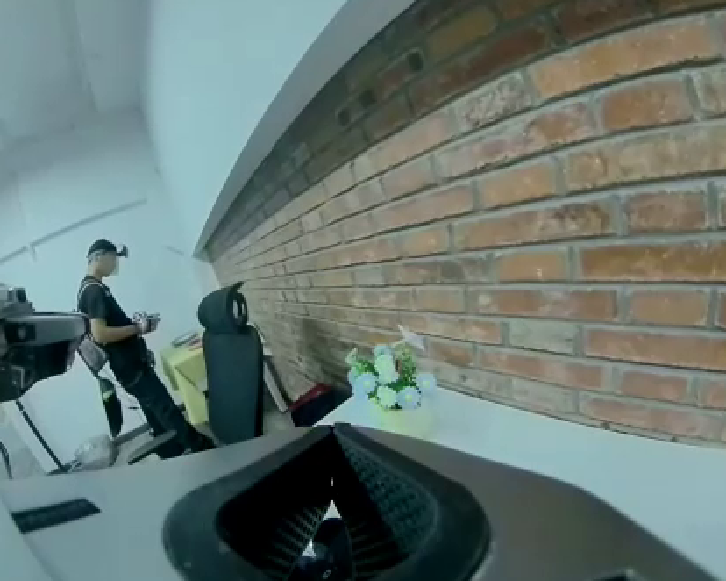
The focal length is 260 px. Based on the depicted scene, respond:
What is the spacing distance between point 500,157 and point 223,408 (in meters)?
1.104

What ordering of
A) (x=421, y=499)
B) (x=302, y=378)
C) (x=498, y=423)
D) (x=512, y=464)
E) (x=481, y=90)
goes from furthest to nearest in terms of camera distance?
1. (x=302, y=378)
2. (x=498, y=423)
3. (x=512, y=464)
4. (x=481, y=90)
5. (x=421, y=499)

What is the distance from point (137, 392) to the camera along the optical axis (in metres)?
1.234

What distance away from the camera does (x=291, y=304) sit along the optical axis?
43.20 inches

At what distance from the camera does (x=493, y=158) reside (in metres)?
0.342

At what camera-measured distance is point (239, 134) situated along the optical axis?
55.6 centimetres

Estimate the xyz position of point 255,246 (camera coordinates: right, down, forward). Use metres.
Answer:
(-0.508, -0.211, 1.180)

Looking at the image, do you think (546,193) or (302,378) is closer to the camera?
(546,193)

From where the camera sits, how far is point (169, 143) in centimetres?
128.2

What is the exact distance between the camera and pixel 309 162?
25.26 inches

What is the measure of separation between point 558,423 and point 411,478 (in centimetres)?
50.2

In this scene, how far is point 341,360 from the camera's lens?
94.9 centimetres

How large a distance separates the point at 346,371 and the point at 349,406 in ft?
1.086

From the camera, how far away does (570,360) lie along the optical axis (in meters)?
0.357

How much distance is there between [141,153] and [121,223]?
733 mm

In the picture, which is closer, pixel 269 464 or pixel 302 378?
pixel 269 464

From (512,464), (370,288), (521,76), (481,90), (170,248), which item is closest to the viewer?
(521,76)

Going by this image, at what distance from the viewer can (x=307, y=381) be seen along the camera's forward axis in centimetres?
138.4

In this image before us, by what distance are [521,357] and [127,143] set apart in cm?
326.6

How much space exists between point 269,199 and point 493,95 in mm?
782

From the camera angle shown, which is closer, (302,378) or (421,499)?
(421,499)

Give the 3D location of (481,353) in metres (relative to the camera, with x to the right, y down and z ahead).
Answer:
(0.229, 0.120, 0.486)

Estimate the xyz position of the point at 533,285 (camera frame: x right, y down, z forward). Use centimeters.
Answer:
(25.7, -0.9, 36.9)
